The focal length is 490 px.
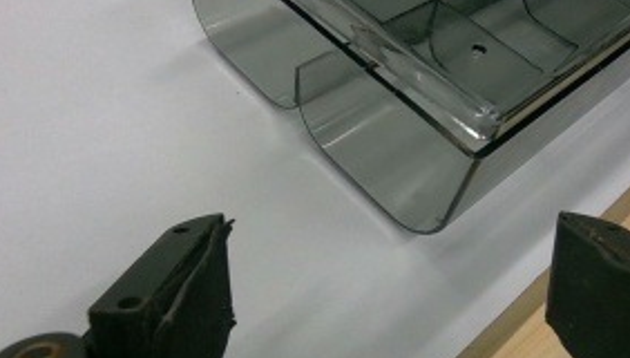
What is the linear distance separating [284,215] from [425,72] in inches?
2.31

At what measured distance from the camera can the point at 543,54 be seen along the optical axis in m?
0.192

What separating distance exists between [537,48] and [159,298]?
0.182 m

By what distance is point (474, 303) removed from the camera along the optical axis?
0.128 meters

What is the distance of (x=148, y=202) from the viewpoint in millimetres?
144

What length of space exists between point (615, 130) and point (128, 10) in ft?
0.625

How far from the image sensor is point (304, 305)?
0.415ft

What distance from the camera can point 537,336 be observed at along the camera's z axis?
143 millimetres

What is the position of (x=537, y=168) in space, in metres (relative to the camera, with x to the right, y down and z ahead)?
(0.075, -0.003, 0.159)

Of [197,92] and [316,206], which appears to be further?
[197,92]

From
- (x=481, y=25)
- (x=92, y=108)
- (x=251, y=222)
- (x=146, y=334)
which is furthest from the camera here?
(x=481, y=25)

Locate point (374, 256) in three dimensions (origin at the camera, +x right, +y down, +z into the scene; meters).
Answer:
(0.017, 0.022, 0.136)

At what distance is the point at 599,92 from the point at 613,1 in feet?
0.176

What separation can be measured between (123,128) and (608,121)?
0.172m

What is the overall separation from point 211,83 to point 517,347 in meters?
0.134

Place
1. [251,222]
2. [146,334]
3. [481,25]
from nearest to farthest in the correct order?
[146,334]
[251,222]
[481,25]

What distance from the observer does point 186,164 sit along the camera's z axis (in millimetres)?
153

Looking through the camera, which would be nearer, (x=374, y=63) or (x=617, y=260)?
(x=617, y=260)

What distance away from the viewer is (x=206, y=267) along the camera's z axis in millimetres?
82

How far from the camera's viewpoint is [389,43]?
0.117 meters

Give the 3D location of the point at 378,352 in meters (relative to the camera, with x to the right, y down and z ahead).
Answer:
(0.016, 0.044, 0.119)

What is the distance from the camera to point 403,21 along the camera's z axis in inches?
6.29

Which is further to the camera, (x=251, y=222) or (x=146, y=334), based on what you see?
(x=251, y=222)
